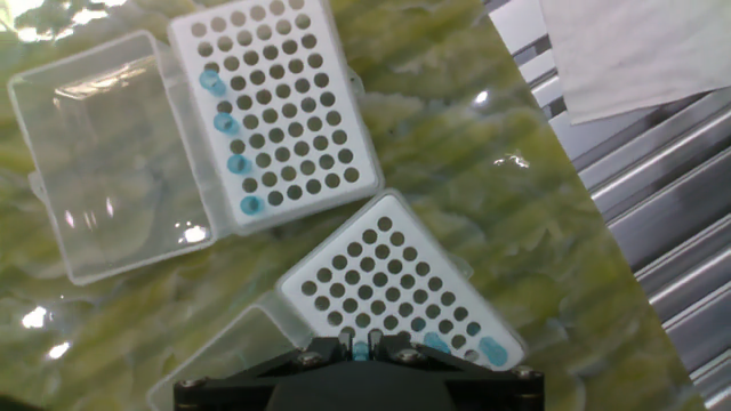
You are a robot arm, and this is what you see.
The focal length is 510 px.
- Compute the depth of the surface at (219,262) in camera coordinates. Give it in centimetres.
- 32.5 cm
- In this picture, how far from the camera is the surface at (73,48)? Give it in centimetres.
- 31.9 cm
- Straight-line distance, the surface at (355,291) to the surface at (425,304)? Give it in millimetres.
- 37 mm
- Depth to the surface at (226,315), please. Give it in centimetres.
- 32.5 cm
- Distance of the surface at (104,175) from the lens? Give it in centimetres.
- 31.9 cm
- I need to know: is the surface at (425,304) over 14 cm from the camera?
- yep
